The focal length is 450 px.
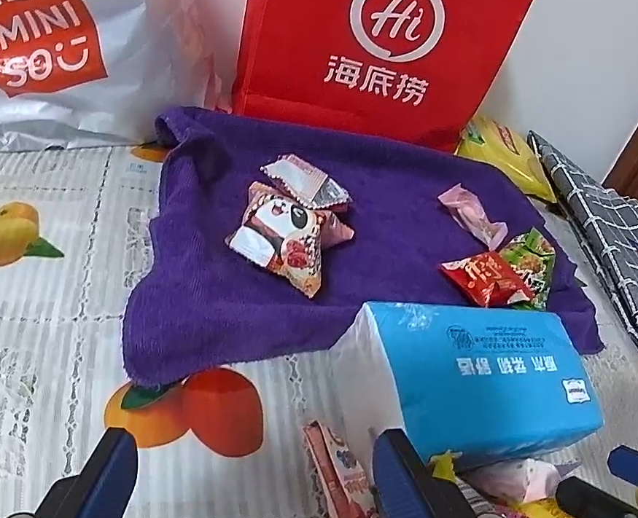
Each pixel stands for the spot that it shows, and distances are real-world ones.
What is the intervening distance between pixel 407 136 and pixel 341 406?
29.0 centimetres

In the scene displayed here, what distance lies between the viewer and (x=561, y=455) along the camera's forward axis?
0.269 meters

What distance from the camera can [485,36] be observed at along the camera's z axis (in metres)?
0.359

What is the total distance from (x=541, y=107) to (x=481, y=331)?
0.510 m

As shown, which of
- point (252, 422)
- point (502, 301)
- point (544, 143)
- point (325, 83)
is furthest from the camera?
point (544, 143)

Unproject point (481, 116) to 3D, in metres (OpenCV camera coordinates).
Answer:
(0.211, -0.186, 0.532)

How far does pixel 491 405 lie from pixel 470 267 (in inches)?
5.78

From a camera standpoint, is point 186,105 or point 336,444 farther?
point 186,105

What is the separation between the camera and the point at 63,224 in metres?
0.278

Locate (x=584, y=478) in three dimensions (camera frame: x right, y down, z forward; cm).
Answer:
(20.3, 14.9, 25.8)

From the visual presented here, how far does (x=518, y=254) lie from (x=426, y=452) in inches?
9.10

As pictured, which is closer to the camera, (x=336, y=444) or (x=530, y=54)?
(x=336, y=444)

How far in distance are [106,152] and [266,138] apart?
0.138 meters

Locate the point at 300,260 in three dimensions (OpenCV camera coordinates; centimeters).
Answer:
(-1.1, 0.1, 25.7)

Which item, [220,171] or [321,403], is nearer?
[321,403]

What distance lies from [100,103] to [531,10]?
1.721ft

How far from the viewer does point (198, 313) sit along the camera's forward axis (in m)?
0.214

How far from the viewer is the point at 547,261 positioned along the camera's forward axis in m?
0.340

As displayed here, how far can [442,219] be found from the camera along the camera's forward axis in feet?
1.355

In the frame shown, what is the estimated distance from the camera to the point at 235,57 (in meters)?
0.452

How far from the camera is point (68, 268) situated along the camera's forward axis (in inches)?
9.96

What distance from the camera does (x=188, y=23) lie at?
0.327 m

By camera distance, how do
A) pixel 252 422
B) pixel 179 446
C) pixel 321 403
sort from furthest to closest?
pixel 321 403, pixel 252 422, pixel 179 446
